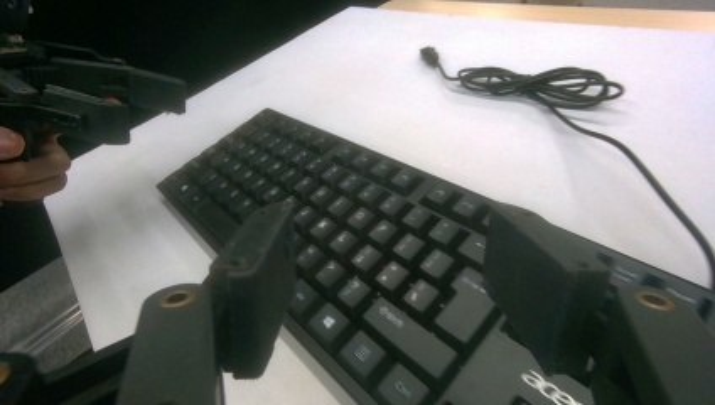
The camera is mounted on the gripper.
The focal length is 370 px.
In this image, the depth of the spot at (405,262) is roughly 19 cm.
In this image, the depth of the spot at (392,228) is roughly 21 cm.
In this image, the depth of the spot at (493,161) is roughly 26 cm.
In this image, the depth of the spot at (656,166) is roughly 22 cm.
In this image, the depth of the spot at (634,309) is roughly 6 cm.
In this image, the depth of the spot at (439,66) is roughly 37 cm.
Looking through the camera, the spot at (289,383) is about 18 cm away.
